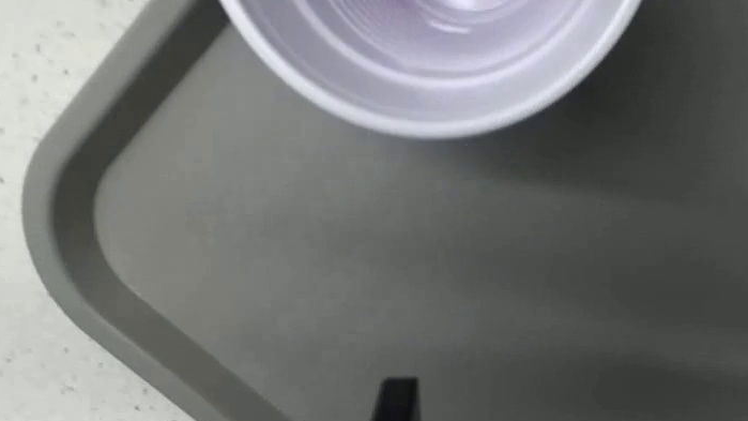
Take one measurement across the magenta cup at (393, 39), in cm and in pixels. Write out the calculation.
Actual size ≈ 7.6 cm
Endpoints: (245, 39), (616, 39)
Size in pixels = 616 - 245 = 371 px
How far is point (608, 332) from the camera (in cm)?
31.6
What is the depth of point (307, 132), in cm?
28.9
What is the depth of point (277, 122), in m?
0.288
